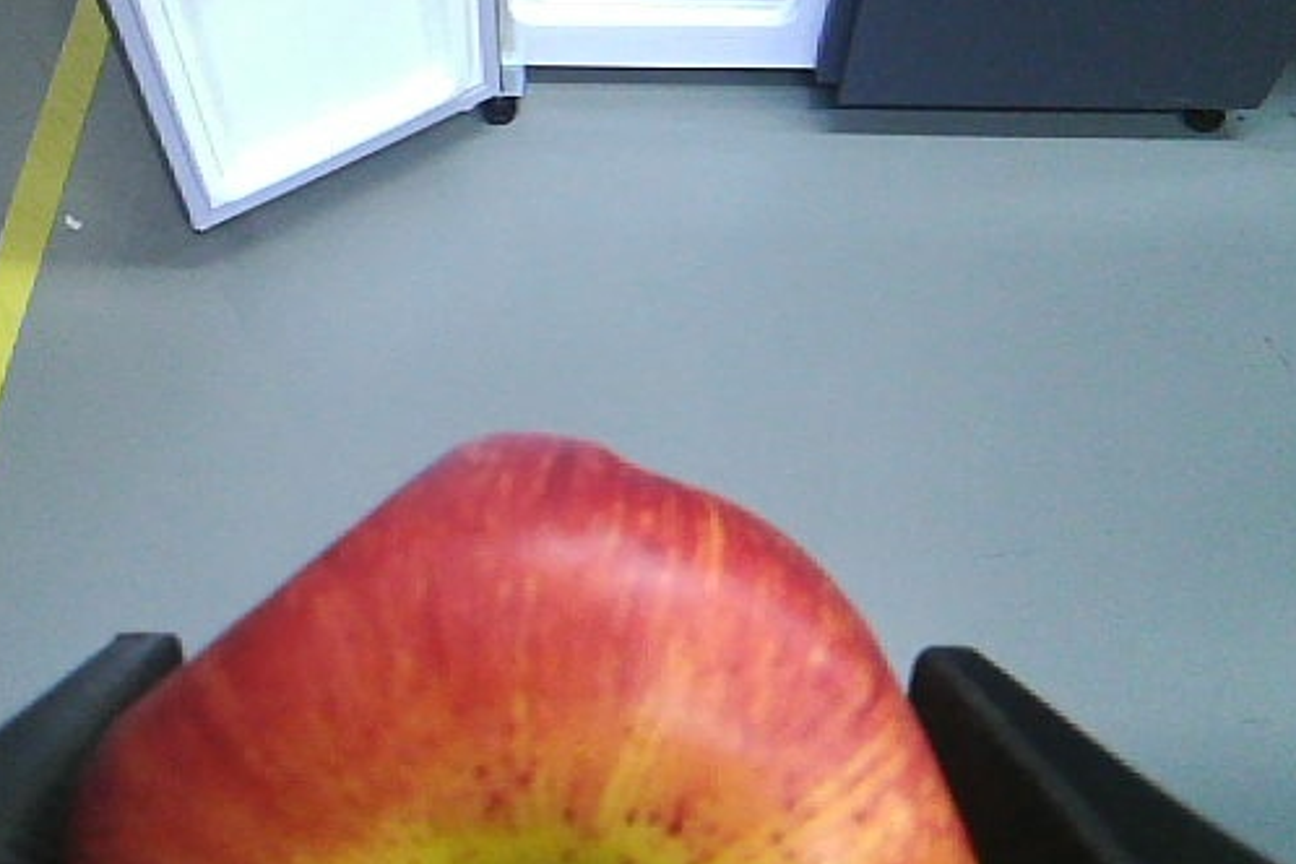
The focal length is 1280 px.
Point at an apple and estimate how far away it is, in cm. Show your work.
Location: (560, 784)
Edges: (97, 756), (930, 756)
Span in the image = 930 - 97 = 833 px
Real span: about 6.2 cm
Distance = focal length * real span / span in the image = 1280 * 6.2 / 833 = 9.5 cm
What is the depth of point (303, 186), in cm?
144.0
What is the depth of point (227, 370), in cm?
131.7
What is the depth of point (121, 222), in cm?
142.3
